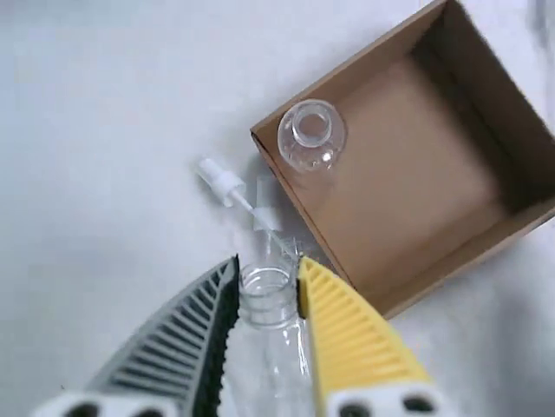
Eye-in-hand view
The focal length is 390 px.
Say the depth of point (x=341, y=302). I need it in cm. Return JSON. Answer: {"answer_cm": 11.0}
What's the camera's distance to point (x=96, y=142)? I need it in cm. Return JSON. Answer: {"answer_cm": 34.3}
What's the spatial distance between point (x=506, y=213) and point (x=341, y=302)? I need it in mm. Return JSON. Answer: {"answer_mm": 245}
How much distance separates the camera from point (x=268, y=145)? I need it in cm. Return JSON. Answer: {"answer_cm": 30.5}
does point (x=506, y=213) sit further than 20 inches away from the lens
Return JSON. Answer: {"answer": false}
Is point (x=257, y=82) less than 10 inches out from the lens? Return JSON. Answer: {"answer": false}
